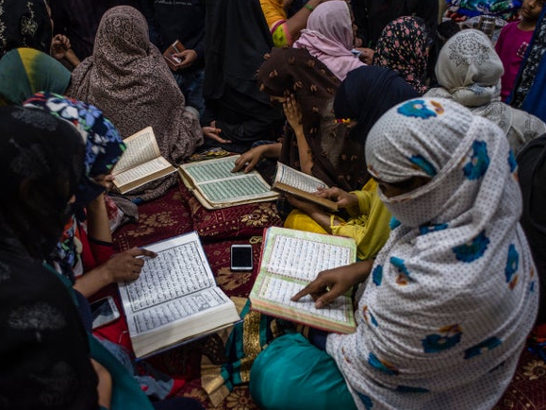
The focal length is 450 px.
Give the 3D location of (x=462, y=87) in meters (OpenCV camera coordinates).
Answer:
(0.88, -0.55, 2.13)

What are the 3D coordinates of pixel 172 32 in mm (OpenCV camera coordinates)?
(-769, -1311, 3420)

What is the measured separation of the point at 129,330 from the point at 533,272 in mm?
1094

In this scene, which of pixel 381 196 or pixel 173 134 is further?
pixel 173 134

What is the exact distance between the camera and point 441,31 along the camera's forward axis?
400 cm

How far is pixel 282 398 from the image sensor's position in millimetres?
1280

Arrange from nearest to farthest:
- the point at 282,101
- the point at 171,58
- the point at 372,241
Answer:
the point at 372,241 < the point at 282,101 < the point at 171,58

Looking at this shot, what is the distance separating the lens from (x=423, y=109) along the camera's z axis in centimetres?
108

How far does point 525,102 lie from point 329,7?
4.06 ft

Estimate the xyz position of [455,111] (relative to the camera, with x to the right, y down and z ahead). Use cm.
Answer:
(42, -21, 105)

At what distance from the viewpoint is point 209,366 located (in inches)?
57.6

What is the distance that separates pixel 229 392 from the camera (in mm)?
1446

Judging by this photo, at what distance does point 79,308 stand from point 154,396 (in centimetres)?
37

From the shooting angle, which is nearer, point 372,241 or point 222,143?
point 372,241

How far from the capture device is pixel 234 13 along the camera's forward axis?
9.42 feet

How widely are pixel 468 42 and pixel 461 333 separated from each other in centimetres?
156

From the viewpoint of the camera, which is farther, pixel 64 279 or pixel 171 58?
pixel 171 58

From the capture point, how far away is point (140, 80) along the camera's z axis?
257cm

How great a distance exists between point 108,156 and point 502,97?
2853 millimetres

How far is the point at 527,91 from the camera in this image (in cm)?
270

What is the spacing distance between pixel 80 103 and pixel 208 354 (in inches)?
37.2

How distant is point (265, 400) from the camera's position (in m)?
1.32

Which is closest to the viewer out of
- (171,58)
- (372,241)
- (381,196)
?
(381,196)
